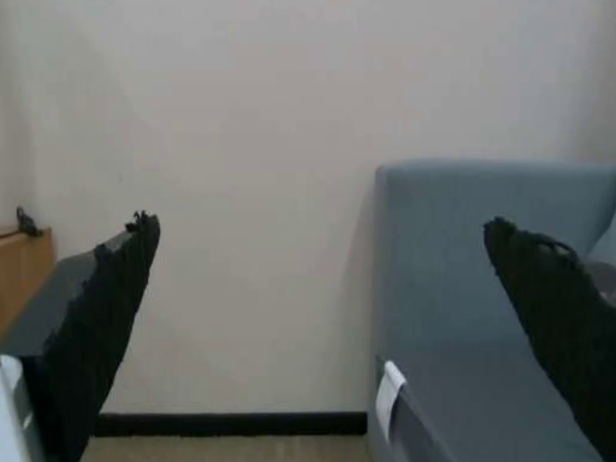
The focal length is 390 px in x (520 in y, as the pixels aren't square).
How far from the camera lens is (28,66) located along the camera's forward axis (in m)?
0.928

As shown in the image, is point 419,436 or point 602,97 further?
point 602,97

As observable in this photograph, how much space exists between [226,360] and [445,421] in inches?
25.44

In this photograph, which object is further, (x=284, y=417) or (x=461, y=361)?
(x=284, y=417)

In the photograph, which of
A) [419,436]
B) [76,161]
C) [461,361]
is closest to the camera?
[419,436]

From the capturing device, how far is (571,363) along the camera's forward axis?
9.1cm

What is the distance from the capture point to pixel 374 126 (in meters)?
1.023

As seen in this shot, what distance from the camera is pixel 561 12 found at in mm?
1027

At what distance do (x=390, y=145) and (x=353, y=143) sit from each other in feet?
0.327

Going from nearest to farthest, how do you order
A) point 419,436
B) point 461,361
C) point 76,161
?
point 419,436 < point 461,361 < point 76,161

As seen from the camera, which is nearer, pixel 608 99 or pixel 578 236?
pixel 578 236

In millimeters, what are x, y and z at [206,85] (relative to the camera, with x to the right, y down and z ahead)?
(-259, -278, 972)

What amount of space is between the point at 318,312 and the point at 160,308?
42.6 centimetres

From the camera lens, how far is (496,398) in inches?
24.65

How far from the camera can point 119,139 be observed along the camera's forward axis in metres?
0.967

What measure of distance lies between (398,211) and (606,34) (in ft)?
2.226

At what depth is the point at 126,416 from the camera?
1.037m

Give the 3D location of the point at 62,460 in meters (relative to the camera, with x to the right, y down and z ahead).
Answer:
(-0.047, 0.033, 0.072)

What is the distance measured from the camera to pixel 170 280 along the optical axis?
1.017 metres

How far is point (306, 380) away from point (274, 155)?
47.2 cm

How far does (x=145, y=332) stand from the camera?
1.024 metres

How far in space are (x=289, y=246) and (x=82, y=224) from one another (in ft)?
1.770

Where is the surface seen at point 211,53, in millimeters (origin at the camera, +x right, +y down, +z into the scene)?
(-243, -336, 965)
